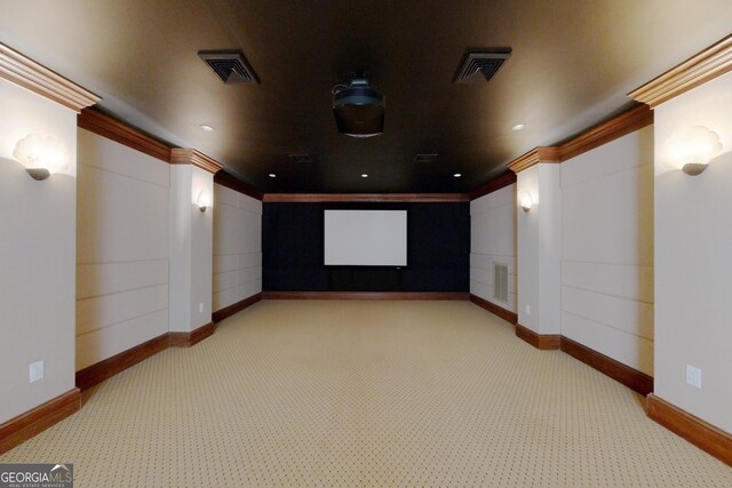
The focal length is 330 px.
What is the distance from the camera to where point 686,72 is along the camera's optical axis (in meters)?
2.12

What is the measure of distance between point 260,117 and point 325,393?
2561 millimetres

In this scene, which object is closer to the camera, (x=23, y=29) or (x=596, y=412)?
(x=23, y=29)

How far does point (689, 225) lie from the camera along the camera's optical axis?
218 cm

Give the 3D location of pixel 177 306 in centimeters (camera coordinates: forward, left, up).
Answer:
(416, 240, -80)

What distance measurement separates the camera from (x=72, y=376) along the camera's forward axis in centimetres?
250

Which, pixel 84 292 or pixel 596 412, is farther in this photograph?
pixel 84 292

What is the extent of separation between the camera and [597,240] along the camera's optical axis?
3.42 m

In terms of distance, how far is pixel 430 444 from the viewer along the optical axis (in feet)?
6.90

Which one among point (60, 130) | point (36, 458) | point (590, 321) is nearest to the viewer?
point (36, 458)

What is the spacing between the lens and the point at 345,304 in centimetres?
693

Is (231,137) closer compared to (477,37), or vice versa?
(477,37)

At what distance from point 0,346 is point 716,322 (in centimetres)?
445

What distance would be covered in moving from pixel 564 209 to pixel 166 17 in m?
4.21

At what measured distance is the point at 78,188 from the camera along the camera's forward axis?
2.94 metres

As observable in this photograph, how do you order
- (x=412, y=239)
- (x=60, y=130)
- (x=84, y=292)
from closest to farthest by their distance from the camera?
1. (x=60, y=130)
2. (x=84, y=292)
3. (x=412, y=239)

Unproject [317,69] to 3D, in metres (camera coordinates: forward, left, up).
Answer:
(2.21, 0.33, 1.18)

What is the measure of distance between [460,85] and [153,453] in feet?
10.5

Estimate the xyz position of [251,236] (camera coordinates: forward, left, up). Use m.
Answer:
(6.93, 2.44, 0.17)

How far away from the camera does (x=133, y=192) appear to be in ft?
11.6

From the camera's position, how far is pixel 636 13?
1.67m

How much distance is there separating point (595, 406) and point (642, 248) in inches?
56.6

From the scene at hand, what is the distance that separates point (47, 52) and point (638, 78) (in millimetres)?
3954
